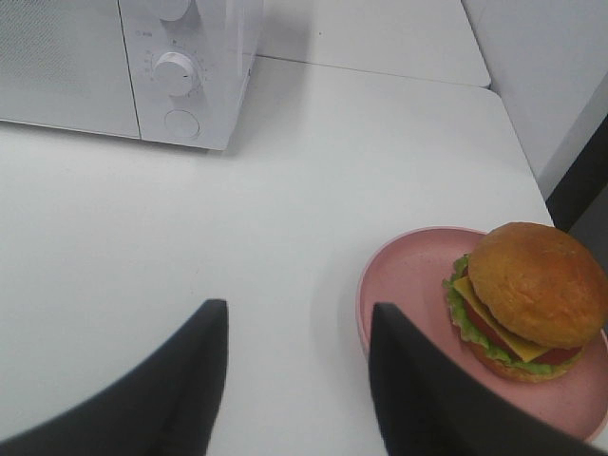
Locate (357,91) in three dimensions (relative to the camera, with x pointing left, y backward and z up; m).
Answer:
(-0.071, -0.639, 0.161)

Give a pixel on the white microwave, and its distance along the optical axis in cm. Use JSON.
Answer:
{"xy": [143, 57], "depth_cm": 44.1}

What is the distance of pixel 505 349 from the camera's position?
1.153ft

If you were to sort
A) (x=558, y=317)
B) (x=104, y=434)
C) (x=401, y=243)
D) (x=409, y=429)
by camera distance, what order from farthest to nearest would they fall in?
(x=401, y=243) → (x=558, y=317) → (x=409, y=429) → (x=104, y=434)

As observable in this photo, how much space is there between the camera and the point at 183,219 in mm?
462

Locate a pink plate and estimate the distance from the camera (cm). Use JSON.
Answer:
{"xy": [408, 286], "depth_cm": 42.0}

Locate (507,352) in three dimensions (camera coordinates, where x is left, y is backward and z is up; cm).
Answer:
(-14.9, -35.2, -10.4)

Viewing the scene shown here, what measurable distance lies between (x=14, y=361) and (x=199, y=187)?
221mm

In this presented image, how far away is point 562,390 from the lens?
36.5cm

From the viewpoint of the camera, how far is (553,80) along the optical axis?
1.823 feet

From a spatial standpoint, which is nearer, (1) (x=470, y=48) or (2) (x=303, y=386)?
(2) (x=303, y=386)

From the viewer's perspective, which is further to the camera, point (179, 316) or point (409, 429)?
point (179, 316)

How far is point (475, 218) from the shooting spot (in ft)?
1.620

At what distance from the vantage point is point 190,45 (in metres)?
0.431

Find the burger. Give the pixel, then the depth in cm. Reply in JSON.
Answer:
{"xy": [527, 299], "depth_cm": 33.1}

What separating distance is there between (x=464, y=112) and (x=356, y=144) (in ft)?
0.542

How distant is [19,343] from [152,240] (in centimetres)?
13.0

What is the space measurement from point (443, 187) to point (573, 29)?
0.222 m

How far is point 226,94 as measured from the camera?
0.469 meters

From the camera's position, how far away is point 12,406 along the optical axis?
1.110ft
